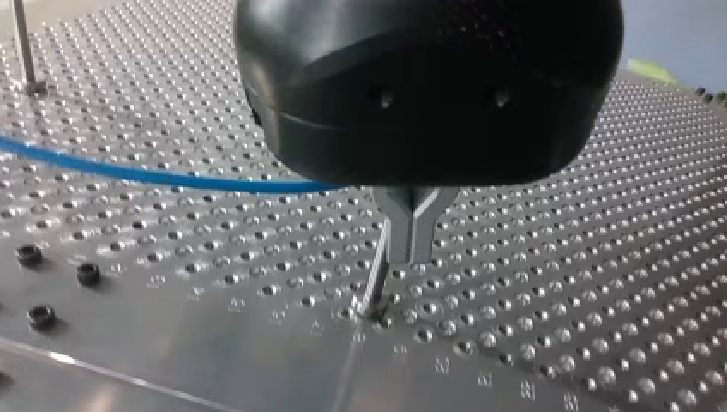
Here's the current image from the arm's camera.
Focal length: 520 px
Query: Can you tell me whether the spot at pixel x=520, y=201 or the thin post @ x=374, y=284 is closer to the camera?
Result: the thin post @ x=374, y=284
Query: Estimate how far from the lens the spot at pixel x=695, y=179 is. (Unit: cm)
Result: roughly 48.6cm
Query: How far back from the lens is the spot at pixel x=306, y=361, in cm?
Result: roughly 22.7cm
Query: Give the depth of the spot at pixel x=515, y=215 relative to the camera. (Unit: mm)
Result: roughly 366mm
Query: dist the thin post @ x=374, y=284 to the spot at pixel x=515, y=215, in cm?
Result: roughly 15.6cm
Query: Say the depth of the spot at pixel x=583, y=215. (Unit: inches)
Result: roughly 15.2in
